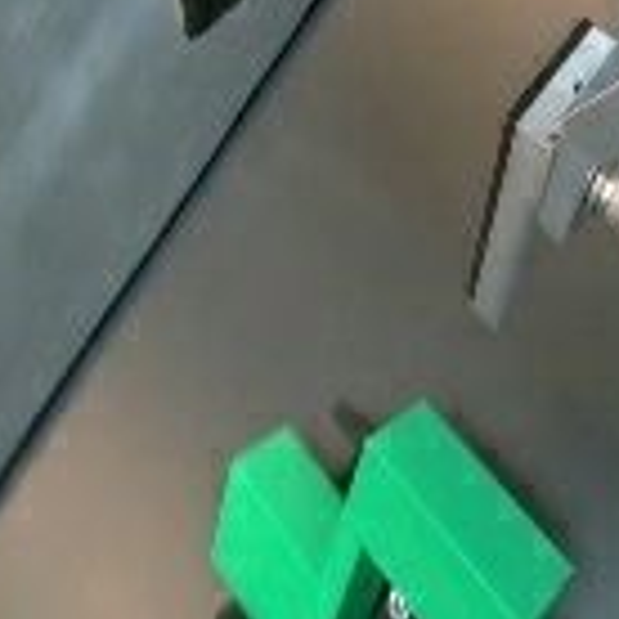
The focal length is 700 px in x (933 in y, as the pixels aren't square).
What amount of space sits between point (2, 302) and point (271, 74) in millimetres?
172

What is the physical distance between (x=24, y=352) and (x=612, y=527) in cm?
29.3

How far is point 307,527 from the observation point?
0.263 m

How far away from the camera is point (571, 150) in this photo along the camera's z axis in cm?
10.6

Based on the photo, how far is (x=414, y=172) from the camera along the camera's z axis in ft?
1.109

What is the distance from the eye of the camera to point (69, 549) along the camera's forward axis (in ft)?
1.191

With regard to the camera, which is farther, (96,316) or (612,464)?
(96,316)

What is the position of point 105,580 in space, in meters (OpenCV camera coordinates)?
(-0.101, 0.101, 0.351)

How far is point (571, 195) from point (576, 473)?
0.193 m

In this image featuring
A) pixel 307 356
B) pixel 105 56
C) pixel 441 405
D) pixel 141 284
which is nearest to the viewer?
pixel 441 405

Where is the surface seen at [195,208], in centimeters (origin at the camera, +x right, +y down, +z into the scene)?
(-6.3, -4.2, 38.3)

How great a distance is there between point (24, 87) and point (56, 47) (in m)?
0.023

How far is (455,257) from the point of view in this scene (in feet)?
1.053

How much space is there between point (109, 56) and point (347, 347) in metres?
0.170

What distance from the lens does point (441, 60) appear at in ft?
1.137

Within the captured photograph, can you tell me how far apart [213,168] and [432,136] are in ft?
0.401

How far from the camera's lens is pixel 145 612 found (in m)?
0.339

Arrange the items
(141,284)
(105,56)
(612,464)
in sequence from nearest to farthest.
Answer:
1. (612,464)
2. (105,56)
3. (141,284)

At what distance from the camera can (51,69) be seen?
0.358 metres

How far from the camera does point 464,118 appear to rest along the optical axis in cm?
33.5

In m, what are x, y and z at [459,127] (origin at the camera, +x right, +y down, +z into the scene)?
(0.072, -0.066, 0.334)

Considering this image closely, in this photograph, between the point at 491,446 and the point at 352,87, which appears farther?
the point at 352,87
